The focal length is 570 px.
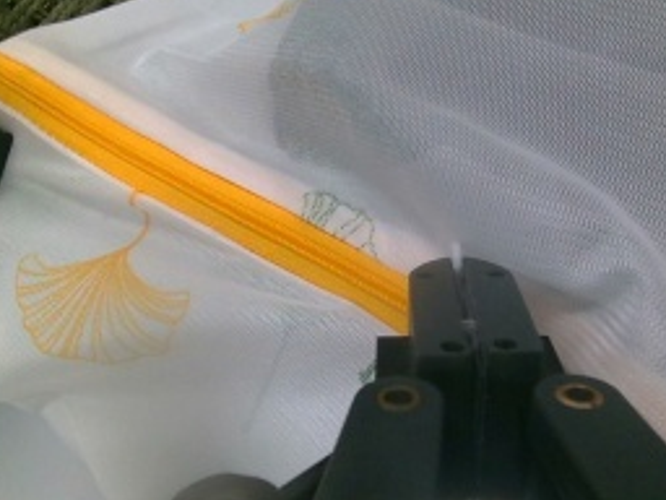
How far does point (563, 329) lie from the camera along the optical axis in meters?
0.10

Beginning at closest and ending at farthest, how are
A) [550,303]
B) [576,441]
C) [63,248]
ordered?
[576,441]
[550,303]
[63,248]

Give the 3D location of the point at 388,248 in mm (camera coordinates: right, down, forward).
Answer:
(13, 0, 127)

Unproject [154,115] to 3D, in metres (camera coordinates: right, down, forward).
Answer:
(-0.050, -0.038, 0.170)

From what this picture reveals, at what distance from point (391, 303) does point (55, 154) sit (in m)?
0.11

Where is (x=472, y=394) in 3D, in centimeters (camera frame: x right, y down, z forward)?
(1.9, 2.0, 7.6)

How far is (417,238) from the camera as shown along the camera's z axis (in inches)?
4.96

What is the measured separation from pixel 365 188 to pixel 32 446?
17.8cm

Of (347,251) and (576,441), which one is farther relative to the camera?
(347,251)

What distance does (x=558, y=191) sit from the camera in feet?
0.33

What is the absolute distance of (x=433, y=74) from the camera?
0.13 metres

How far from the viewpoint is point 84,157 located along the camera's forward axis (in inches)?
6.69

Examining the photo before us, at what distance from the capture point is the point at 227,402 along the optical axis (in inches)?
5.88

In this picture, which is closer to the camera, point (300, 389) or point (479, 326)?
point (479, 326)

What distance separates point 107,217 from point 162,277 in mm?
28

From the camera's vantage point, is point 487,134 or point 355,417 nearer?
point 355,417

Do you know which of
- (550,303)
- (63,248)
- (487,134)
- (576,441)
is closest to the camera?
(576,441)

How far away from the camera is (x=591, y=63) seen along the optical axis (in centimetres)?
11.4

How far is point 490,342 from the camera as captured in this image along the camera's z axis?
0.08m

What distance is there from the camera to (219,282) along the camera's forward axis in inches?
5.78

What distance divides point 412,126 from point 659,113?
5.3 cm
